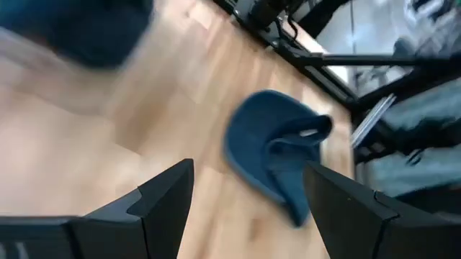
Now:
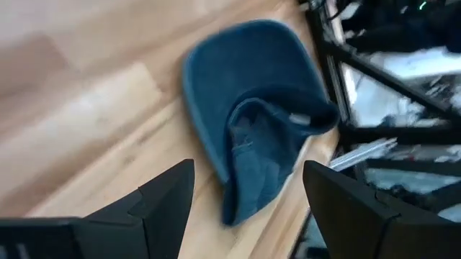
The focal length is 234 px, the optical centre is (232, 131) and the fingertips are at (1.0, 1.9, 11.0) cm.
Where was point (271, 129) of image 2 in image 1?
[294, 148]
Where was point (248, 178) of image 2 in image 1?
[297, 193]
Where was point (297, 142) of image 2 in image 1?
[314, 148]
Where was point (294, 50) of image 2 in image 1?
[282, 100]
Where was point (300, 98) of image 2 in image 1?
[301, 123]
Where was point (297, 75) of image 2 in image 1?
[291, 112]
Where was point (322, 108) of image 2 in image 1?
[319, 120]
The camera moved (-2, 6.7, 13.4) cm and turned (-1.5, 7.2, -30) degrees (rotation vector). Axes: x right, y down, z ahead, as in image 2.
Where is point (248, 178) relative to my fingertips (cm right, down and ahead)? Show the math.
In image 1: (297, 193)
Lens distortion: small
With the camera's turn undone = (297, 193) rotated by (1.5, -7.2, 30) degrees = (230, 202)
Shift in y = 202 − 178 = 24 px
Pixels from centre = 202 − 131 = 71 px
Depth = (focal length × move down − pixels from centre × move ahead) / shift = (234 × 6.7 − 71 × 13.4) / 24 = (1567.8 − 951.4) / 24 = 616.4 / 24 = 25.7 cm
Right of the camera = (x − centre x) × depth / focal length = (248 − 232) × 25.7 / 234 = 1.8 cm
Down from the camera = (y − centre y) × depth / focal length = (178 − 131) × 25.7 / 234 = 5.2 cm
From the fingertips = (right, down, depth) − fingertips = (1.8, 5.2, 25.7) − (1.0, 1.9, 11.0) = (0.8, 3.3, 14.7) cm
Between the fingers? no
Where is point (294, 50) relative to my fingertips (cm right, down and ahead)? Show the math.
In image 1: (282, 100)
Lens distortion: small
With the camera's turn undone = (282, 100) rotated by (1.5, -7.2, 30) degrees = (263, 116)
Shift in y = 116 − 50 = 66 px
Pixels from centre = 116 − 131 = -15 px
Depth = (focal length × move down − pixels from centre × move ahead) / shift = (234 × 6.7 − (-15) × 13.4) / 66 = (1567.8 − (-201)) / 66 = 1768.8 / 66 = 26.8 cm
Right of the camera ≈ 7.2 cm
Down from the camera ≈ -9.4 cm
From the fingertips = (right, down, depth) − fingertips = (7.2, -9.4, 26.8) − (1.0, 1.9, 11.0) = (6.2, -11.3, 15.8) cm
Between the fingers? no
